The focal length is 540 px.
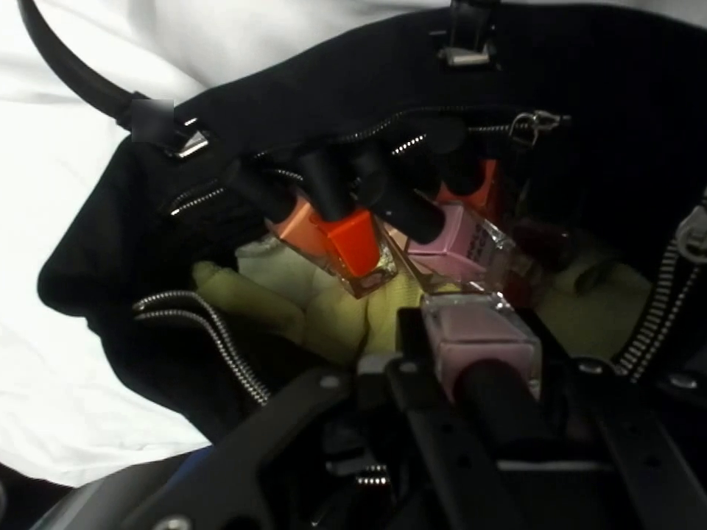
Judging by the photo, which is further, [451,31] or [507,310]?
[451,31]

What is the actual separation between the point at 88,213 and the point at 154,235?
0.04 meters

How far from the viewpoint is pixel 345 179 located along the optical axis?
250mm

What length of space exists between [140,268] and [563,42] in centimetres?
21.5

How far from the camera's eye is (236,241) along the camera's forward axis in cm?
30.2

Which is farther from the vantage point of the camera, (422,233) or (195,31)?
(195,31)

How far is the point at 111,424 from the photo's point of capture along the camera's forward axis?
0.53 m

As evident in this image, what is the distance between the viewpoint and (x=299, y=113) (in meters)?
0.23

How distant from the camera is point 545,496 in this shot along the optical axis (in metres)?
0.09

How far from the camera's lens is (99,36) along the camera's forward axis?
30.2 cm

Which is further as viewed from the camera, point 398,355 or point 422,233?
point 422,233

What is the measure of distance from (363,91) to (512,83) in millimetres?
60

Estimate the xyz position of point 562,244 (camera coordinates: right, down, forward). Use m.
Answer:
(0.096, -0.010, 0.247)

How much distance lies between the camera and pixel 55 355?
49.2 cm

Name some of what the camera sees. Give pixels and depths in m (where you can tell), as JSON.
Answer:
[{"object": "pale mauve-pink nail polish bottle", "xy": [477, 330], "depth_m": 0.144}, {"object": "peach glass nail polish bottle", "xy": [300, 227]}, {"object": "darker orange bottle", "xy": [483, 193], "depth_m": 0.239}, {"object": "bright orange-red bottle", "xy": [359, 238], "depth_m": 0.258}, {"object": "rose-pink bottle", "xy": [459, 243], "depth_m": 0.228}]

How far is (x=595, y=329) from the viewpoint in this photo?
0.25 metres

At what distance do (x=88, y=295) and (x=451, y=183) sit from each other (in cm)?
17.1

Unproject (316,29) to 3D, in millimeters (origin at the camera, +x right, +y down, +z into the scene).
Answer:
(-18, -115, 266)
